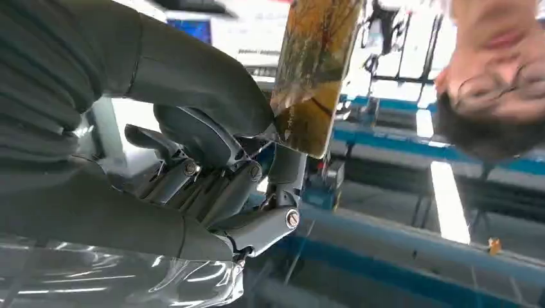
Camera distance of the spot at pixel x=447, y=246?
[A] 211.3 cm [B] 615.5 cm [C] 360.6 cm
A
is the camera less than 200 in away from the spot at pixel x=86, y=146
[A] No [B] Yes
B
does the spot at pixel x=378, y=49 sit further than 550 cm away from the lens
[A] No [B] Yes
A
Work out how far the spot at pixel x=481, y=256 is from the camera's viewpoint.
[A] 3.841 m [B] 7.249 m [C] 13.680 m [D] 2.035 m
D
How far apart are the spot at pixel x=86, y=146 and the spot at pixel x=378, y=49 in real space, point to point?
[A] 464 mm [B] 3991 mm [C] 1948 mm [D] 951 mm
B
